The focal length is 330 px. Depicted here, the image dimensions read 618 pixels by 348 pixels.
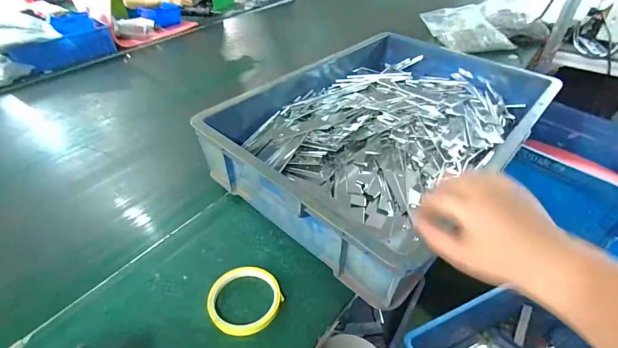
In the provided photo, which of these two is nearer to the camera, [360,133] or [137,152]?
[360,133]

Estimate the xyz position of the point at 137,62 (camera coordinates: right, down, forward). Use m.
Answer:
(-0.570, -0.371, 1.094)

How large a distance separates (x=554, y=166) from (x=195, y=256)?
1061 millimetres

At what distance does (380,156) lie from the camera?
2.079 ft

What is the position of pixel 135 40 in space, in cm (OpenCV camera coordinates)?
(-62.3, -47.6, 117.6)

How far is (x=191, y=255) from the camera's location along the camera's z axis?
50.3 centimetres

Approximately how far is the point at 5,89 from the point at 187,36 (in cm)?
62.8

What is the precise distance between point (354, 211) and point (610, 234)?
94.8cm

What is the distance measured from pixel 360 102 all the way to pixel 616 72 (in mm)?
1157

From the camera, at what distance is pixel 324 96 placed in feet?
2.228

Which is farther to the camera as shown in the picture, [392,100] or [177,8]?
[177,8]

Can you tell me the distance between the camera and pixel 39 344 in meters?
0.405

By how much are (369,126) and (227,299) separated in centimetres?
40.7

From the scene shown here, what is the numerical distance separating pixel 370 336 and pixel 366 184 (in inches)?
32.02

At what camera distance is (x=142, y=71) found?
1050mm

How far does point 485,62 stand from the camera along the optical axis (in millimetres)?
753

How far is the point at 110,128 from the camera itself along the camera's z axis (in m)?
0.803

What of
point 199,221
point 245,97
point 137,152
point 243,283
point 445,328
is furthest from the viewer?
point 445,328

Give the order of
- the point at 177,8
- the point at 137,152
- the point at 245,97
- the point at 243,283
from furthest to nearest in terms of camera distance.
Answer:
the point at 177,8, the point at 137,152, the point at 245,97, the point at 243,283

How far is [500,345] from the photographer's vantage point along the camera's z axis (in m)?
1.083

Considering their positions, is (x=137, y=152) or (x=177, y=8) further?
(x=177, y=8)

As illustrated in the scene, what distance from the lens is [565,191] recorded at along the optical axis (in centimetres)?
101.7

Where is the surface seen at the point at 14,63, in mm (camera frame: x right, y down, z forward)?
(-839, -314, 937)
